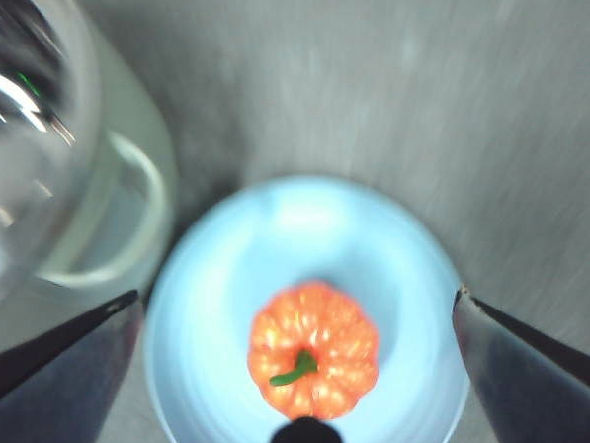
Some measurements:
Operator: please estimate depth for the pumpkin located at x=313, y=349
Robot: 243 mm
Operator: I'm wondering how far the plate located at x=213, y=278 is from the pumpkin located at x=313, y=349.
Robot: 99 mm
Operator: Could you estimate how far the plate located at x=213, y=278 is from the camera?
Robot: 309 mm
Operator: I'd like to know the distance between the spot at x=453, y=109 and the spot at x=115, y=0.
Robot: 297 mm
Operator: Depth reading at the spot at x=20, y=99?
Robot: 316 mm
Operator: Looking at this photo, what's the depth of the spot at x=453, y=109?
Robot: 339 mm
